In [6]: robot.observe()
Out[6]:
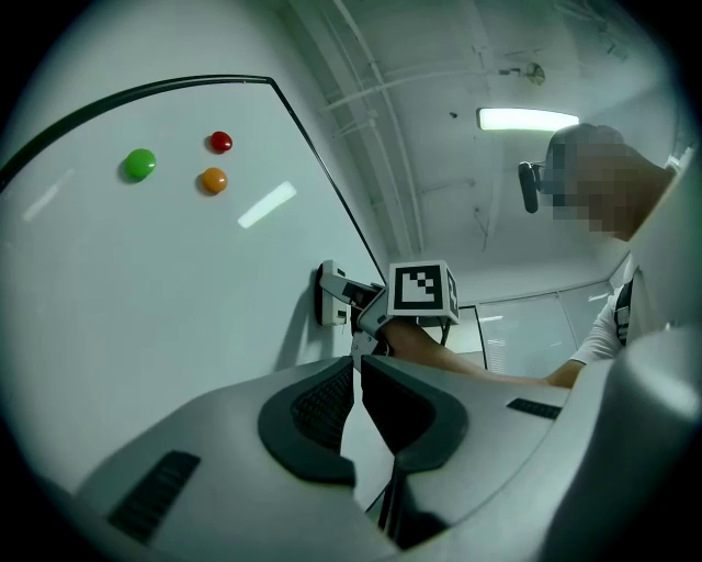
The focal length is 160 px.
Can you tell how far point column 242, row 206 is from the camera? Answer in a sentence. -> From the viewpoint of this photo, point column 242, row 206 is 0.177 m away.
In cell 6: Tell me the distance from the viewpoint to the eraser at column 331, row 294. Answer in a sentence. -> The distance between the lens and the eraser at column 331, row 294 is 0.243 m.
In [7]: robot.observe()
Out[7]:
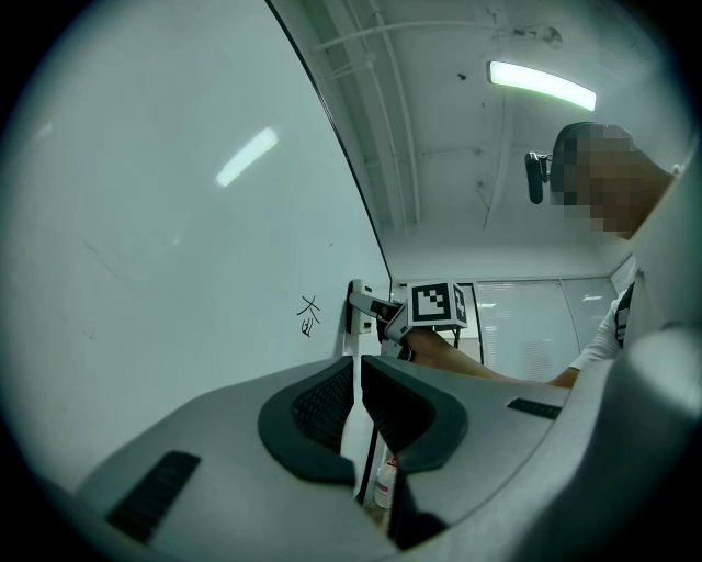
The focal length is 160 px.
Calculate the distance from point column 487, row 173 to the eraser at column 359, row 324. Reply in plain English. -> Straight-line distance, point column 487, row 173 to the eraser at column 359, row 324: 2.703 m.
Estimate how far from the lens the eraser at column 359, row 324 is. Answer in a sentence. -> The range from the camera to the eraser at column 359, row 324 is 0.313 m.
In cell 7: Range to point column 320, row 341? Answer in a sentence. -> Measured from the camera, point column 320, row 341 is 0.242 m away.
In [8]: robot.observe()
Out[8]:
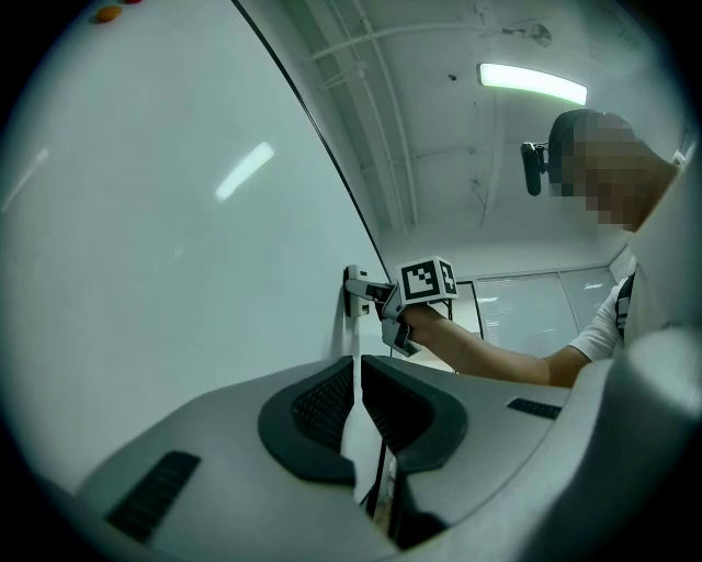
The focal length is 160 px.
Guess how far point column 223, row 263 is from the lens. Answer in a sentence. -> The distance from the camera to point column 223, row 263 comes out to 0.130 m.
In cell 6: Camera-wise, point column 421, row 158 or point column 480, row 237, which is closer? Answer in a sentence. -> Of point column 421, row 158 and point column 480, row 237, the one in front from the camera's view is point column 421, row 158.
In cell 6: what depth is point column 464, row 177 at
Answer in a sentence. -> Relative to the camera, point column 464, row 177 sits at a depth of 1.726 m.
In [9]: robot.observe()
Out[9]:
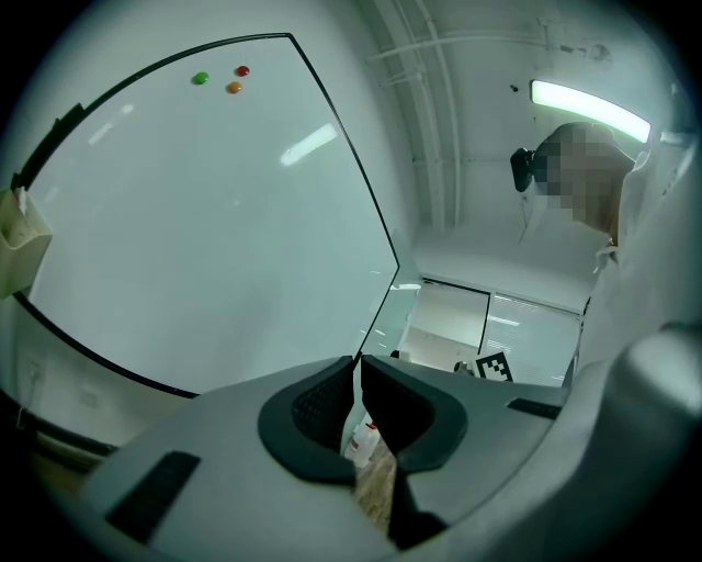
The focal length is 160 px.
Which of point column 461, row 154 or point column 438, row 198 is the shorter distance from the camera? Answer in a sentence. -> Between point column 461, row 154 and point column 438, row 198, the one closer to the camera is point column 461, row 154.
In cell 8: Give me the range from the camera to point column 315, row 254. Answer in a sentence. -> The distance between the lens and point column 315, row 254 is 0.264 m.
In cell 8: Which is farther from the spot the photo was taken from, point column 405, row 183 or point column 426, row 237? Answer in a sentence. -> Between point column 405, row 183 and point column 426, row 237, the greater distance from the camera belongs to point column 426, row 237.
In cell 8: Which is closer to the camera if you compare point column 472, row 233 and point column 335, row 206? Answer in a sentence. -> Between point column 472, row 233 and point column 335, row 206, the one closer to the camera is point column 335, row 206.
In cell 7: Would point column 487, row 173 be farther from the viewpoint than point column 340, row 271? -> yes
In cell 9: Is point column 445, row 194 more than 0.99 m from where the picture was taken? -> yes
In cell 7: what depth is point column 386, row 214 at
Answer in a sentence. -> In camera coordinates, point column 386, row 214 has a depth of 2.511 m.
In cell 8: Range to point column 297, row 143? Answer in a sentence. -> The distance from the camera to point column 297, row 143 is 0.231 m.
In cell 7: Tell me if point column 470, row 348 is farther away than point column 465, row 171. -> no
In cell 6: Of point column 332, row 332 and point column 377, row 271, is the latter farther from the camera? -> yes
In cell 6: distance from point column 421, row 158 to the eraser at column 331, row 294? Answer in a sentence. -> A string stretched from point column 421, row 158 to the eraser at column 331, row 294 would measure 2.249 m.
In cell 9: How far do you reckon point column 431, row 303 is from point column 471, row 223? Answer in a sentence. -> In the real scene, point column 431, row 303 and point column 471, row 223 are separated by 1.546 m, point to point.
